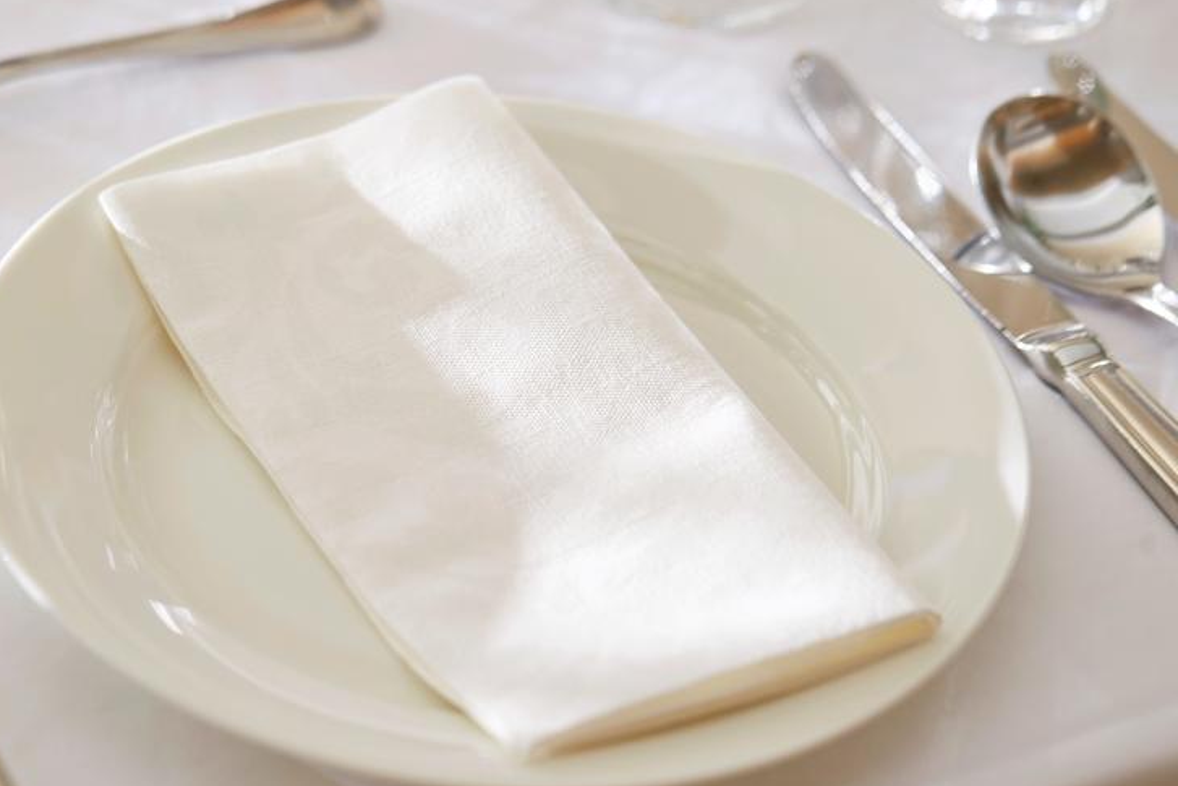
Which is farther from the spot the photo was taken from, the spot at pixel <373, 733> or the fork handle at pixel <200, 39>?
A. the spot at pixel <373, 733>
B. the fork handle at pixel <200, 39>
B

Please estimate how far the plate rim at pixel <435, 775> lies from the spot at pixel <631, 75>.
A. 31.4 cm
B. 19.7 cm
A

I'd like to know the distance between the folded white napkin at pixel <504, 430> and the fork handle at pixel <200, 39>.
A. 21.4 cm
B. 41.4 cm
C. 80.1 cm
A

